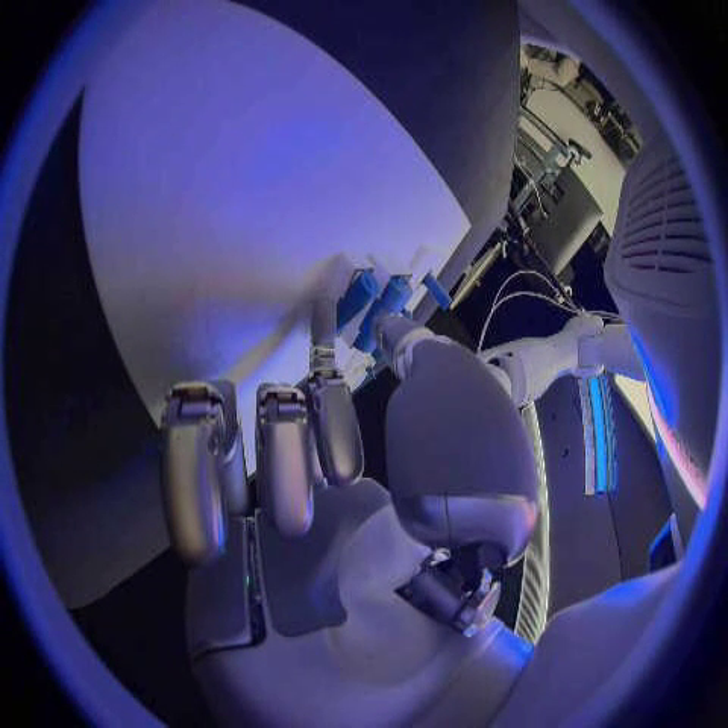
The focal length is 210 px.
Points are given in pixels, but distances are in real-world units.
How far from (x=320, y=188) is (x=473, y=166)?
17.7 centimetres

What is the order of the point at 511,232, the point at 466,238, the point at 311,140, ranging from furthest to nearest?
1. the point at 511,232
2. the point at 466,238
3. the point at 311,140

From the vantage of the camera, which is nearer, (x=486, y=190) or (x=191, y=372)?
(x=191, y=372)

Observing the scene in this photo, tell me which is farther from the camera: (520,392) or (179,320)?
(520,392)

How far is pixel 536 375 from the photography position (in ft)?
1.026

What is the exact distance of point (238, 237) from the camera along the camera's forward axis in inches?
2.39

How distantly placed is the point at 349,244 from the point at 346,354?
14.4 centimetres

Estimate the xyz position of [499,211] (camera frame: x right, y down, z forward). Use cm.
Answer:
(35.5, -30.6, 38.6)

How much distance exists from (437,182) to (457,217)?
0.102 meters

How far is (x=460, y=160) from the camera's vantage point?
0.404ft

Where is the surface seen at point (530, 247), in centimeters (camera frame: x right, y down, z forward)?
(68.9, -37.2, 59.7)

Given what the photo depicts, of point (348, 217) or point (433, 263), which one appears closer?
point (348, 217)

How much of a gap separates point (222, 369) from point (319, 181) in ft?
0.294

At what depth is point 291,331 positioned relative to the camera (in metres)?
0.127

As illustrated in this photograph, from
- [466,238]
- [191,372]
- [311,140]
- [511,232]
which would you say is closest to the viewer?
[311,140]

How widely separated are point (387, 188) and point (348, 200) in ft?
0.095

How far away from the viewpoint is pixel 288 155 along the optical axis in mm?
53

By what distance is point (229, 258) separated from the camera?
0.063 m

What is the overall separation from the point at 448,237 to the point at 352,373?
22.5 centimetres

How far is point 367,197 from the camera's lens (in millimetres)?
94

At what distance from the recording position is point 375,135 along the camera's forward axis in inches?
2.67

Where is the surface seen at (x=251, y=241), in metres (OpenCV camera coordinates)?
(-0.040, -0.037, 0.066)

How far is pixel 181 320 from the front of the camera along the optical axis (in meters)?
0.061
